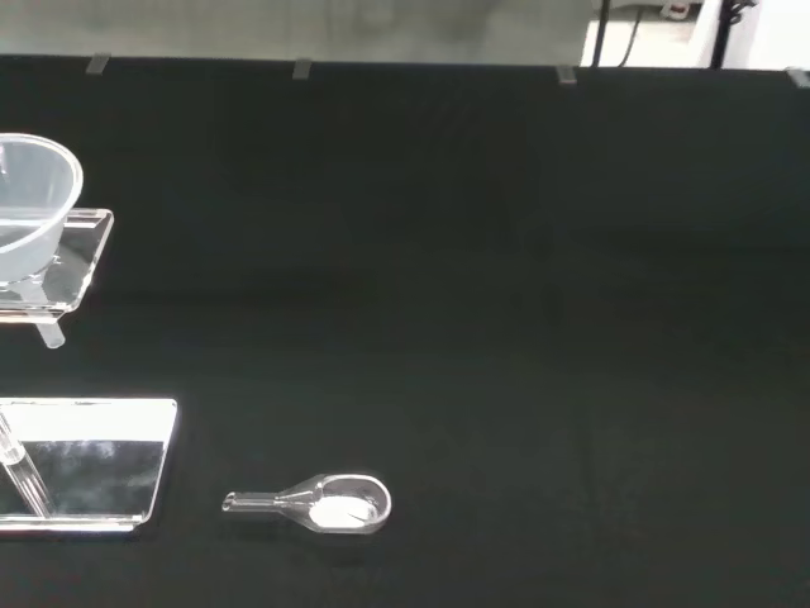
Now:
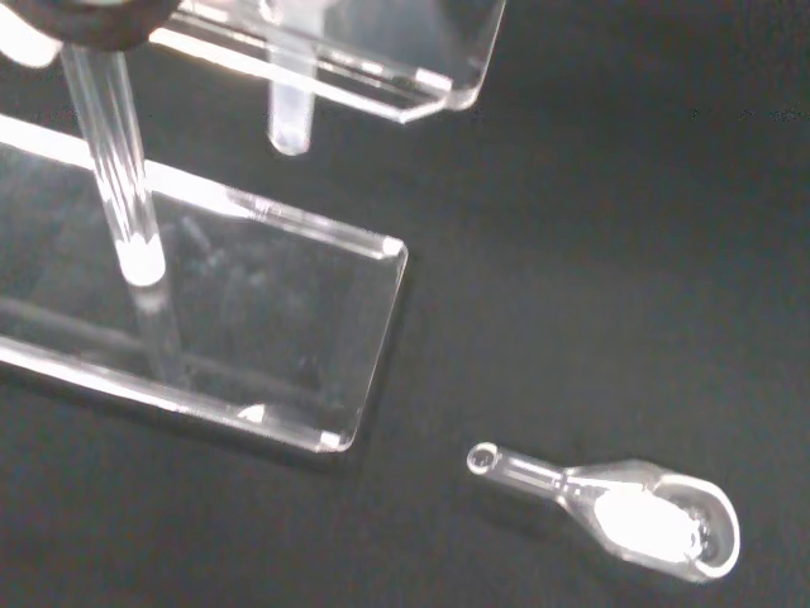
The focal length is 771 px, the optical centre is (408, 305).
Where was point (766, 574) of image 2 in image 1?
[420, 519]
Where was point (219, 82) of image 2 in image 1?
hidden
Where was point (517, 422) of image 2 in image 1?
[256, 478]
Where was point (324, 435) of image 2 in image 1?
[134, 517]
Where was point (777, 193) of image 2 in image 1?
[415, 304]
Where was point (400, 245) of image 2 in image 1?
[171, 400]
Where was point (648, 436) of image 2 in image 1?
[341, 463]
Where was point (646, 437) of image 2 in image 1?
[339, 464]
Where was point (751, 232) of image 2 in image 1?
[399, 331]
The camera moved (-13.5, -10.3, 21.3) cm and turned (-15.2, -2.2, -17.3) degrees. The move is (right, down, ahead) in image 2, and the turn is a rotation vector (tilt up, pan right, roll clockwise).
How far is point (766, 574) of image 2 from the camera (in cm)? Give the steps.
Match in image 1: (420, 519)
Lens distortion: small
With the camera's turn undone = (420, 519) rotated by (15.2, 2.2, 17.3) degrees = (417, 311)
Parallax in x = 417 - 766 = -349 px
Pixels from centre = 417 - 408 = 9 px
Depth = (focal length * move right - pixels from centre * move ahead) / parallax = (771 * (-13.5) - 9 * 21.3) / (-349) = (-10408.5 - 191.7) / (-349) = -10600.2 / (-349) = 30.4 cm
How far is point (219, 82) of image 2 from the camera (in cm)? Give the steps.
Match in image 1: hidden, so can't triangulate
Depth: about 36.6 cm
